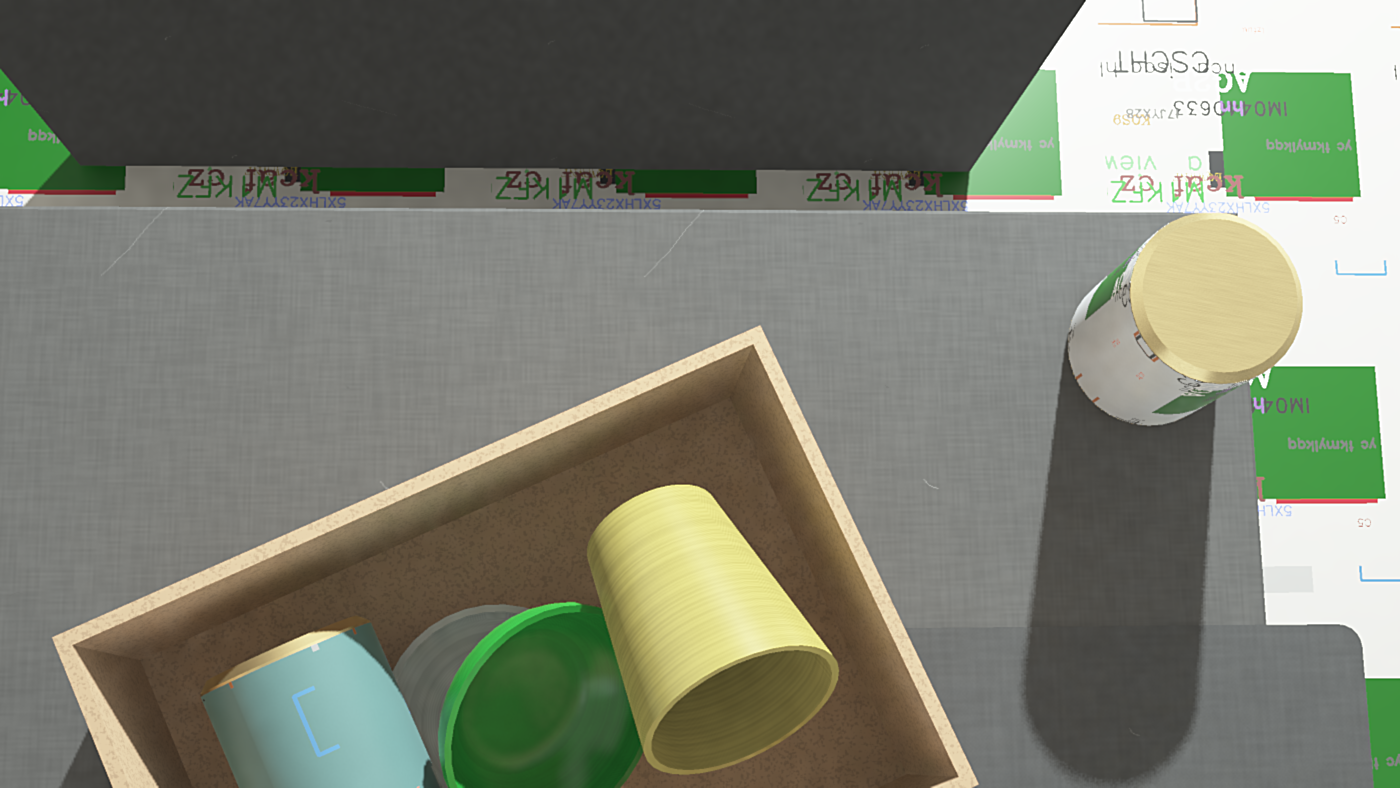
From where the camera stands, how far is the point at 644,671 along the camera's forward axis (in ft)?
2.362

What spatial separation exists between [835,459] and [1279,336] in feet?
0.680

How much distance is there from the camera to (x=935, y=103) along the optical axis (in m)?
1.413

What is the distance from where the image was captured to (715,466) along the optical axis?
872 mm

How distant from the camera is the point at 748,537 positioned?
867 mm

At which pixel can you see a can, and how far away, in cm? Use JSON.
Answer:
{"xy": [1186, 319], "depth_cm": 78.9}

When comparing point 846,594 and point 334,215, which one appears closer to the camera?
point 846,594

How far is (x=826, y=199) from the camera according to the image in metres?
1.567

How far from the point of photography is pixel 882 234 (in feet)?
2.959

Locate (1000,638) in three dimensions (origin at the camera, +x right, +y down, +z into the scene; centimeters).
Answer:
(13.8, 11.2, 86.9)

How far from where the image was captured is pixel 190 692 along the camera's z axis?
32.96 inches

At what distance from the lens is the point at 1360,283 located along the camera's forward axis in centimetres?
158.4

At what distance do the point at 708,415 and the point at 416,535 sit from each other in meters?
0.144

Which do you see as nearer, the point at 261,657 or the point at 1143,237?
the point at 261,657

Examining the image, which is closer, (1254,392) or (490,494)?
(490,494)

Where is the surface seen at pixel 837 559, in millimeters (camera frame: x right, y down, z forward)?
(57, 69, 789)

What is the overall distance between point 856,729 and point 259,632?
0.270 meters

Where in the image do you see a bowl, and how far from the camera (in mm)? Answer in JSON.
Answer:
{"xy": [540, 706], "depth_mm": 806}

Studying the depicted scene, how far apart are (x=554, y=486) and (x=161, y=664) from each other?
0.190 m
